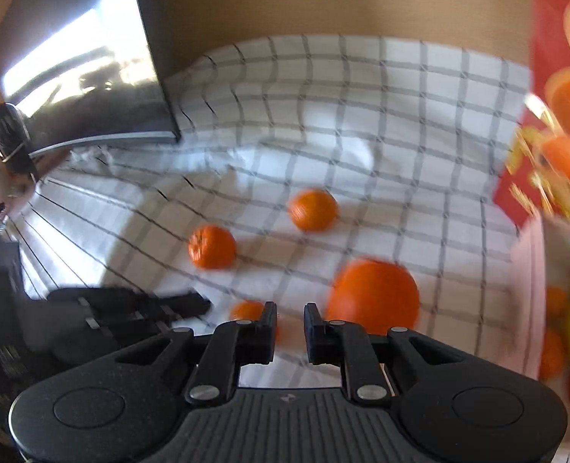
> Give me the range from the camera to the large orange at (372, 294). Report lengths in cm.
17.2
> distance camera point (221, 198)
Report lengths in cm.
35.9
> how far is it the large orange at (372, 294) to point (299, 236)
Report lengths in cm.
13.9
